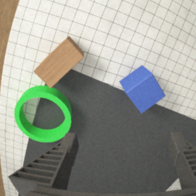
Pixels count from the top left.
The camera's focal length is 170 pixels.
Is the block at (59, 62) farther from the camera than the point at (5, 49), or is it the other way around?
The point at (5, 49).
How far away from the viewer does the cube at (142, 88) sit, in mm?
Around 227 mm.
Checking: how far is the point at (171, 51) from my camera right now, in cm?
Around 25.4 cm.
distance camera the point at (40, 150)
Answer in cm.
Around 31.6 cm.
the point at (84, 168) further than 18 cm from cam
Yes.
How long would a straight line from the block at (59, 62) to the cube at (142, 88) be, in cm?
Around 11.6 cm.
